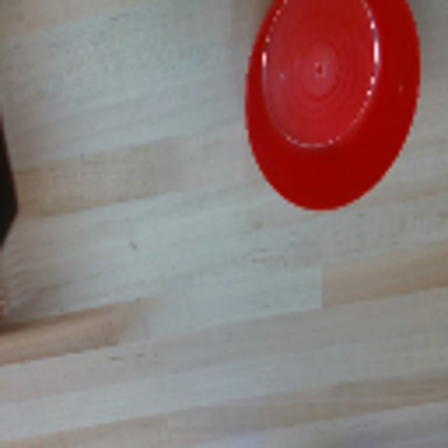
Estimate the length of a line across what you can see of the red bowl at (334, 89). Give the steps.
Physical size ≈ 12.2 cm
Edges: (246, 105), (414, 105)
Apparent size = 414 − 246 = 168 px
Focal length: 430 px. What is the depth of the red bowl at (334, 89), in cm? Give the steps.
Distance from the camera = focal length × physical size ÷ apparent size = 430 × 12.2 ÷ 168 = 31.2 cm
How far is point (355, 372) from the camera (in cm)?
43.3
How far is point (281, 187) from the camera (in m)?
0.326
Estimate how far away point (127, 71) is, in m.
0.327
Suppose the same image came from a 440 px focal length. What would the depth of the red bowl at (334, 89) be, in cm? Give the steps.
Distance from the camera = focal length × physical size ÷ apparent size = 440 × 12.2 ÷ 168 = 32.0 cm
